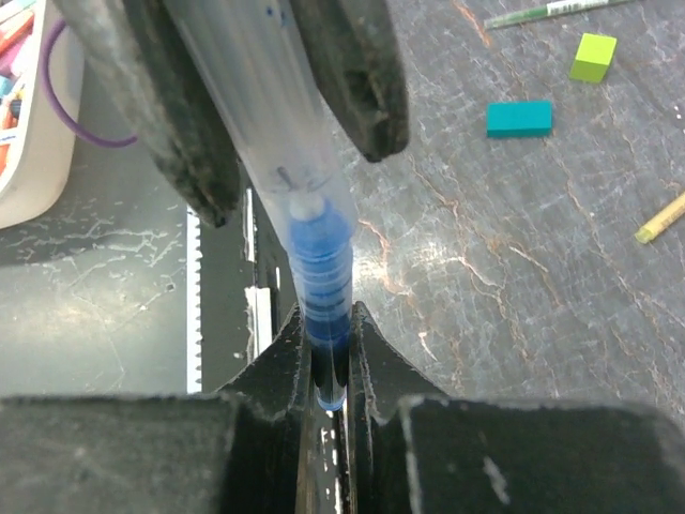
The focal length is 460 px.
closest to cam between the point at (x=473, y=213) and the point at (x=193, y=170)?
The point at (x=193, y=170).

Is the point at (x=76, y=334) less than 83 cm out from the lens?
Yes.

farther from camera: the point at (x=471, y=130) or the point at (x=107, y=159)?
The point at (x=107, y=159).

